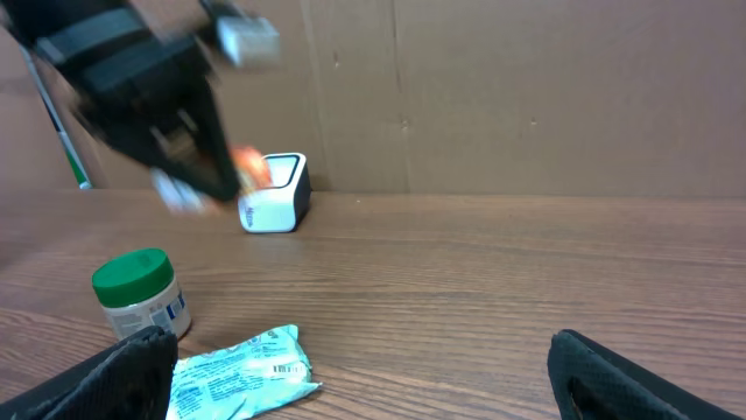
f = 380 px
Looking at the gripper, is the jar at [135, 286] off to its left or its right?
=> That's left.
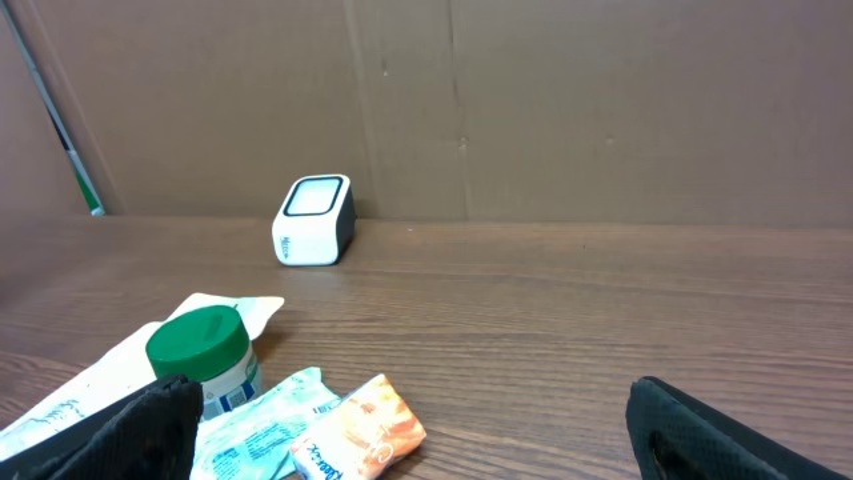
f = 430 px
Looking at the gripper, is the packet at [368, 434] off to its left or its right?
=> That's left.
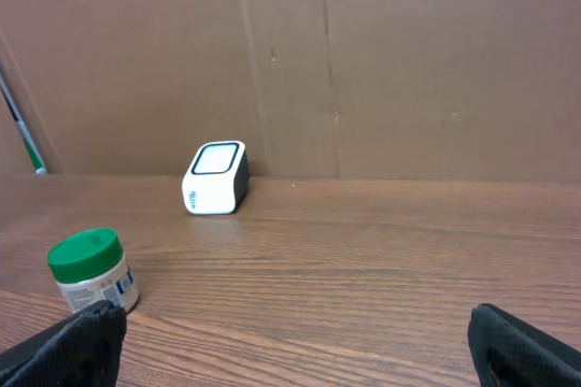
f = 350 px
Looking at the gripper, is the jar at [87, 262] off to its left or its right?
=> That's left.
